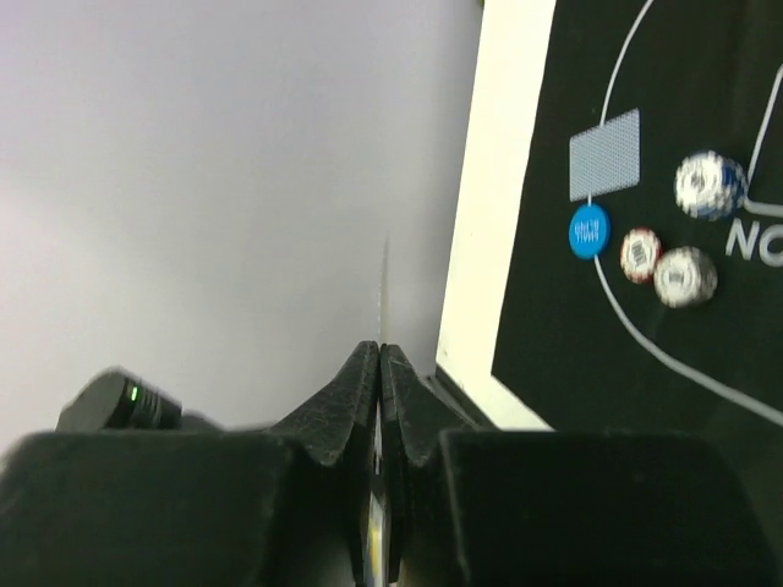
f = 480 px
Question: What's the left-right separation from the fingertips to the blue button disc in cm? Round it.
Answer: 19cm to the right

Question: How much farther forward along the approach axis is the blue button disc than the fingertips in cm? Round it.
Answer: approximately 26cm

